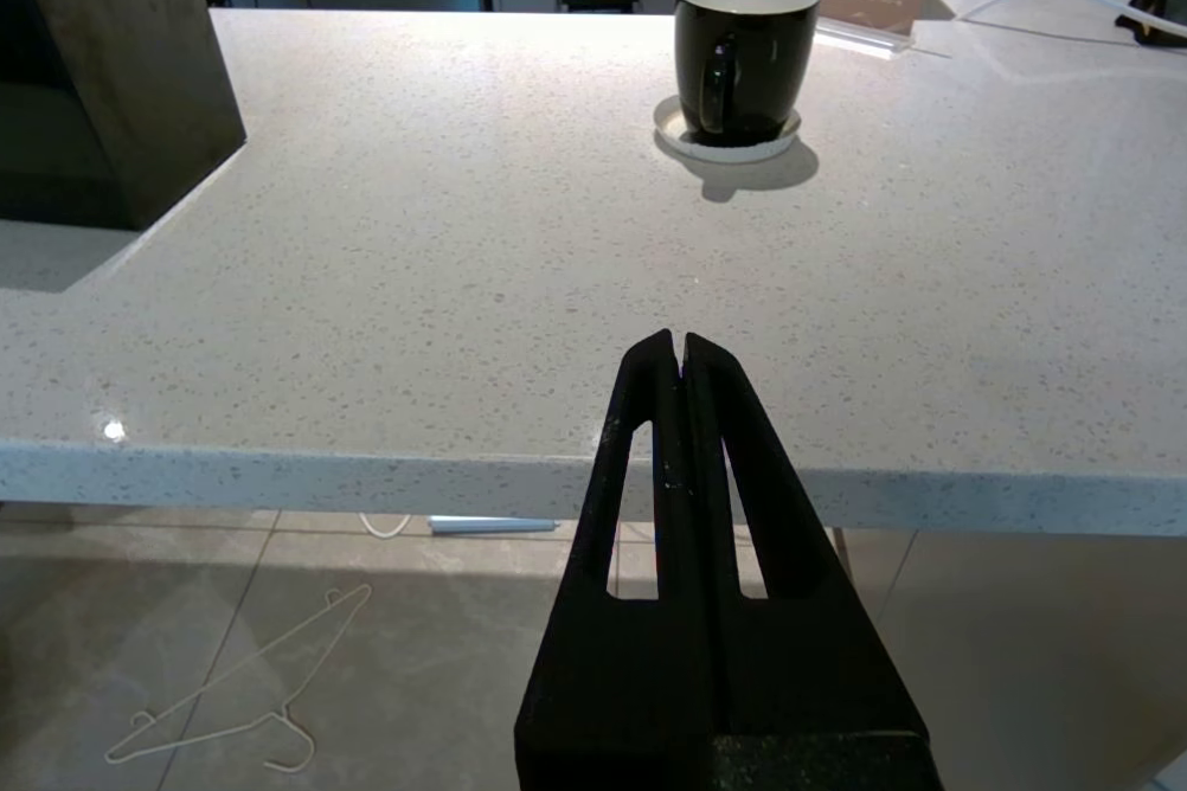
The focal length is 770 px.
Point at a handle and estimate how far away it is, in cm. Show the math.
Position in the image: (719, 72)
Endpoints: (710, 133), (723, 37)
Apparent span = √((723 − 710)² + (133 − 37)²) = 97 px
Real span ≈ 5.9 cm
Depth = focal length × real span / apparent span = 770 × 5.9 / 97 = 46.8 cm
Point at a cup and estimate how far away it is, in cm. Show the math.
Position in the image: (745, 13)
Endpoints: (677, 59), (807, 59)
Apparent span = 807 − 677 = 130 px
Real span ≈ 8.2 cm
Depth = focal length × real span / apparent span = 770 × 8.2 / 130 = 48.6 cm
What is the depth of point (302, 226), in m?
0.458
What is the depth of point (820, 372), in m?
0.364
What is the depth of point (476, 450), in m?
0.324
